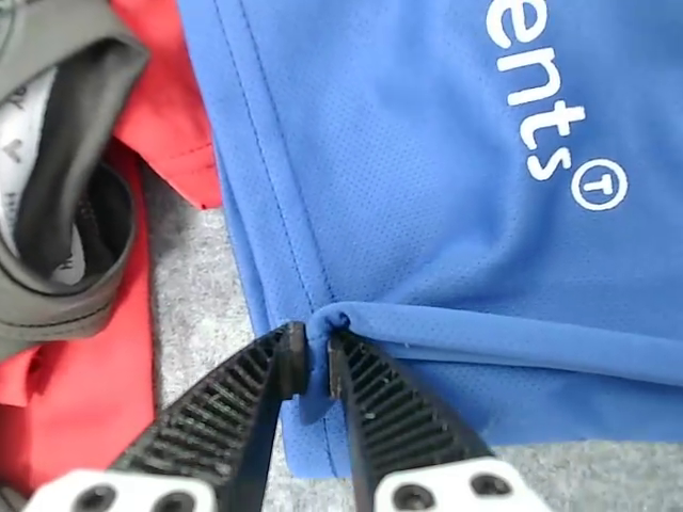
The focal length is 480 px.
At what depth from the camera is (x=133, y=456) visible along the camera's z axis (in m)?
0.082

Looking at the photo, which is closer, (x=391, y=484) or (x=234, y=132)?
(x=391, y=484)

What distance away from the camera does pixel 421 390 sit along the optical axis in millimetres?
97

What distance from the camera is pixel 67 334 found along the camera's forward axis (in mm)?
148

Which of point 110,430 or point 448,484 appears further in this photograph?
point 110,430

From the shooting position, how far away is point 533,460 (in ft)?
0.435

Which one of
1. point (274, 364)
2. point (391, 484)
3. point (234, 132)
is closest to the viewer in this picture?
point (391, 484)

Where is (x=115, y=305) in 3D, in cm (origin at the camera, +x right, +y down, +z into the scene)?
(-6.7, 1.7, 15.3)

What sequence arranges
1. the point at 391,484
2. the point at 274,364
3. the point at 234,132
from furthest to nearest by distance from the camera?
the point at 234,132 → the point at 274,364 → the point at 391,484

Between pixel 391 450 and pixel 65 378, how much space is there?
118mm

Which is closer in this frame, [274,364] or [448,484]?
[448,484]

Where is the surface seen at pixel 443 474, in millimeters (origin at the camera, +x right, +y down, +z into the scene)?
(17, 34, 74)

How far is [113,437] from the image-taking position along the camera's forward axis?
0.151m

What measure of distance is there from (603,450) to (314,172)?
109mm

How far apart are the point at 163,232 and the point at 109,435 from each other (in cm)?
6.5

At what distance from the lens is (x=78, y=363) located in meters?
0.154

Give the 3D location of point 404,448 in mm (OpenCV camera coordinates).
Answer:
(13, 34, 84)

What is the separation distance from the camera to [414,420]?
0.294 feet

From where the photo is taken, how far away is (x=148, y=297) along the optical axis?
0.499ft

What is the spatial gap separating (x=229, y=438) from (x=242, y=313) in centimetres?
6.4

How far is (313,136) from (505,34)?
0.059m

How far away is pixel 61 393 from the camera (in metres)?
0.155
